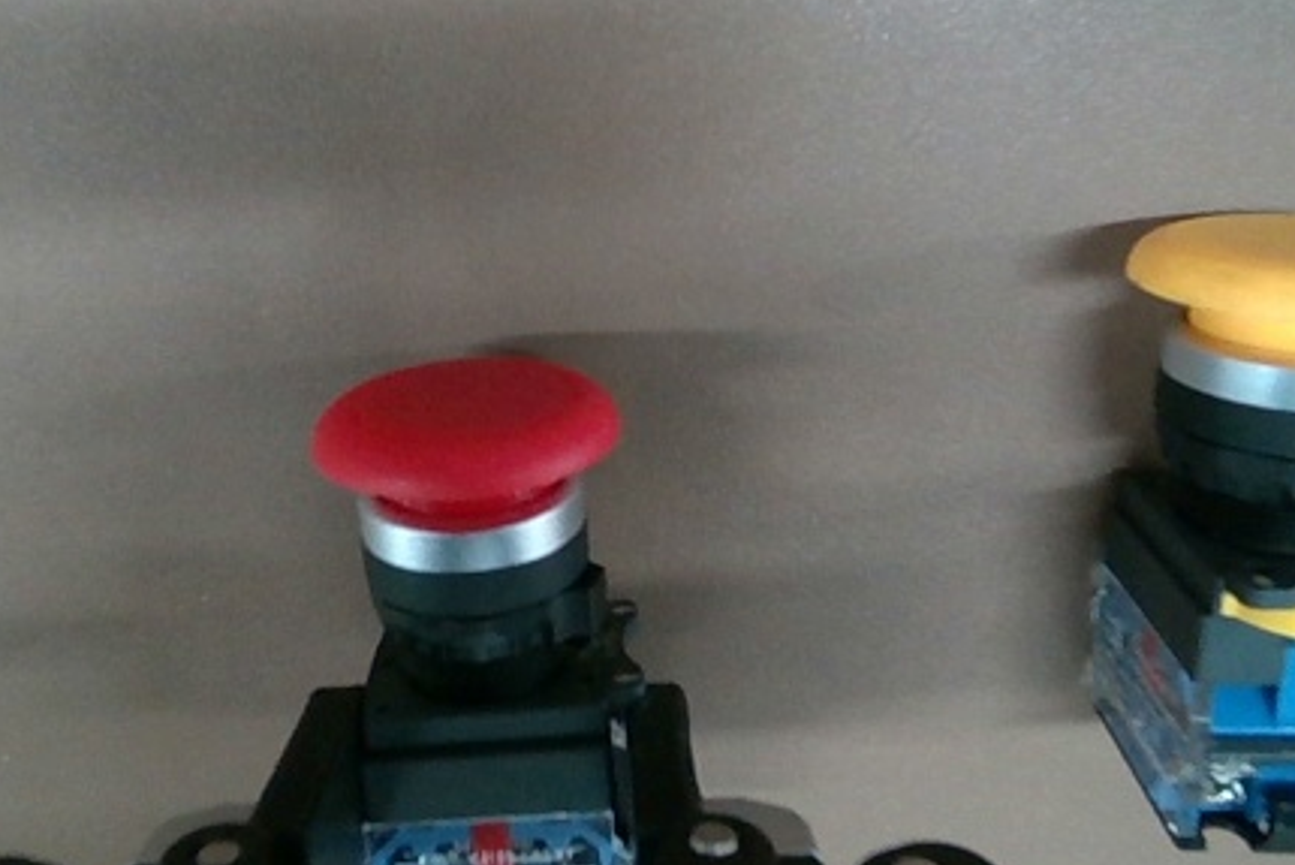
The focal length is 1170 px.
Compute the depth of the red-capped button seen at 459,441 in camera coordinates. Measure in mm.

137 mm.

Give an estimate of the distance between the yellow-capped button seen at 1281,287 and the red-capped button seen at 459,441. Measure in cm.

9.7 cm.

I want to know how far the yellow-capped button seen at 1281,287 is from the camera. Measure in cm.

13.4 cm.

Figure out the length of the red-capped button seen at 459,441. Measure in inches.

1.5 in.

